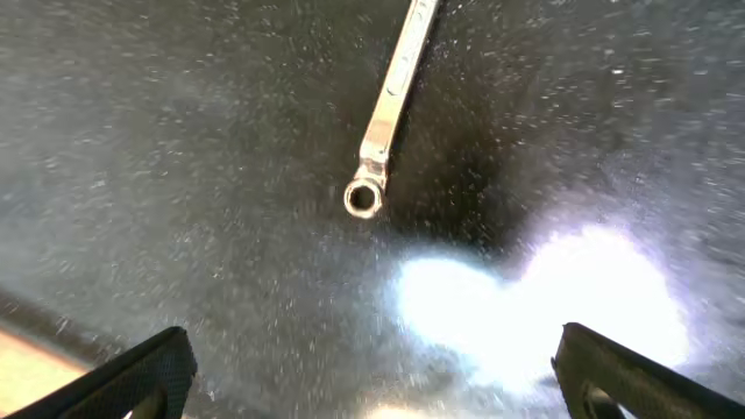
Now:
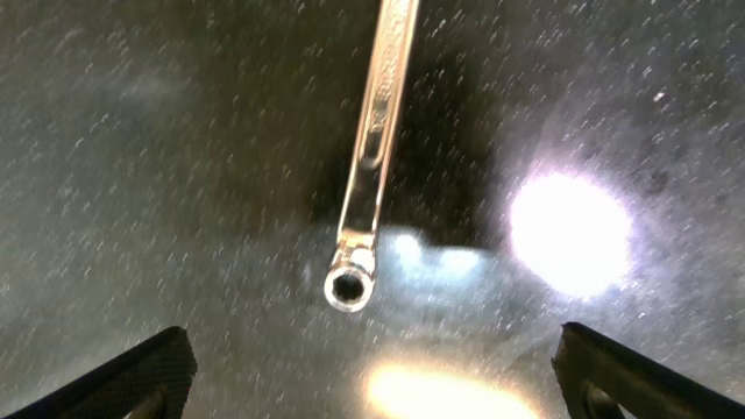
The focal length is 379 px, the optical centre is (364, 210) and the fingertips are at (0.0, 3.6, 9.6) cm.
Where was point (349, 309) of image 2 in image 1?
[361, 216]
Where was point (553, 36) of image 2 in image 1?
[539, 21]
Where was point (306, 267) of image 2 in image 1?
[332, 186]
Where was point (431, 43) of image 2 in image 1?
[449, 20]
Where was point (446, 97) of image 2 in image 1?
[456, 60]
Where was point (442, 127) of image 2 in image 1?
[451, 82]
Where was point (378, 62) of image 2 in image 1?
[409, 23]
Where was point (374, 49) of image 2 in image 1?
[407, 15]
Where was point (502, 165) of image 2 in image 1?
[493, 116]
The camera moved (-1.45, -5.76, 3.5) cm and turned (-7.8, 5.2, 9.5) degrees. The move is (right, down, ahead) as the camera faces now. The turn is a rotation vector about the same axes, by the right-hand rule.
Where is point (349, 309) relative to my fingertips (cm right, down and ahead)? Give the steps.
Match in image 1: (361, 216)
Lens distortion: small
With the camera's turn undone = (361, 216) rotated by (7.8, -5.2, -9.5) degrees = (323, 168)
Parallax in y = 168 − 309 = -141 px
Pixels from centre = 168 − 210 = -42 px
Depth = (focal length × move down − pixels from centre × move ahead) ÷ parallax = (379 × (-5.76) − (-42) × 3.5) ÷ (-141) = (-2183.04 − (-147)) ÷ (-141) = -2036.04 ÷ (-141) = 14.4 cm
Right of the camera = (x − centre x) × depth ÷ focal length = (349 − 364) × 14.4 ÷ 379 = -0.6 cm
Down from the camera = (y − centre y) × depth ÷ focal length = (309 − 210) × 14.4 ÷ 379 = 3.8 cm
Offset = (right, down, depth) − fingertips = (-0.6, 3.8, 14.4) − (0.0, 3.6, 9.6) = (-0.6, 0.2, 4.8) cm
Is that point where the fingertips would close? no
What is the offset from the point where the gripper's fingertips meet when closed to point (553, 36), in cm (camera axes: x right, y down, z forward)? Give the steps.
Match in image 1: (539, 21)
Lens distortion: small
With the camera's turn undone = (539, 21) rotated by (7.8, -5.2, -9.5) degrees = (473, -66)
Parallax in y = -66 − 36 = -102 px
Pixels from centre = -66 − 210 = -276 px
Depth = (focal length × move down − pixels from centre × move ahead) ÷ parallax = (379 × (-5.76) − (-276) × 3.5) ÷ (-102) = (-2183.04 − (-966)) ÷ (-102) = -1217.04 ÷ (-102) = 11.9 cm
Right of the camera = (x − centre x) × depth ÷ focal length = (553 − 364) × 11.9 ÷ 379 = 5.9 cm
Down from the camera = (y − centre y) × depth ÷ focal length = (36 − 210) × 11.9 ÷ 379 = -5.5 cm
Offset = (right, down, depth) − fingertips = (5.9, -5.5, 11.9) − (0.0, 3.6, 9.6) = (5.9, -9.1, 2.3) cm
Is that point where the fingertips would close? no
